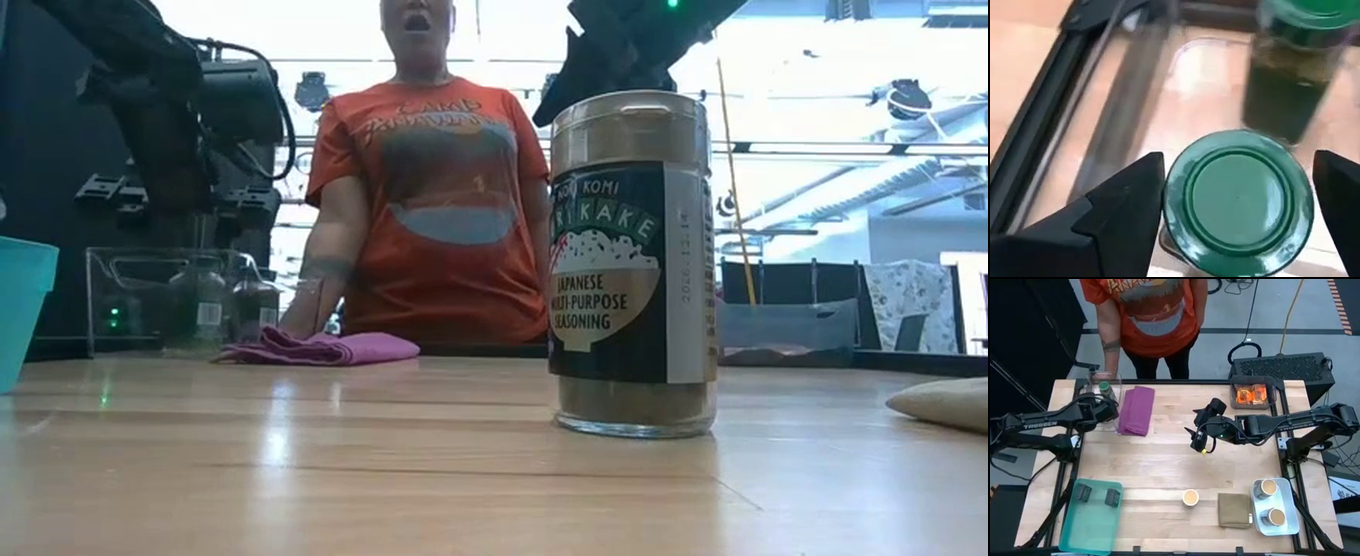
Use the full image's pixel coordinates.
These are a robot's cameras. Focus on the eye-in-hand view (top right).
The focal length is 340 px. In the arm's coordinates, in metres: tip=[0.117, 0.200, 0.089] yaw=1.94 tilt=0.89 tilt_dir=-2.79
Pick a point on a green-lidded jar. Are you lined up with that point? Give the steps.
Green-lidded jar: at (1239, 202)
Spot straight below the gripper: (1234, 167)
Error right in the image ≈ 0.000 m
Error up in the image ≈ -0.015 m
Image right, in the arm's axes = (cos(yaw), sin(yaw)) = (cos(1.94), sin(1.94)) = (-0.361, 0.933)
Image up, in the arm's axes = (-sin(yaw), cos(yaw)) = (-0.933, -0.361)
Move = error right · image right + error up · image up = 0.000 · (-0.361, 0.933) + (-0.015) · (-0.933, -0.361) = (0.014, 0.005) m
Target = tip + move = (0.117, 0.200) + (0.014, 0.005) = (0.131, 0.205) m
Distance to move = √(0.014² + 0.005²) = 0.015 m
Lined up (within 0.02 m)? 0.015 < 0.02, so yes
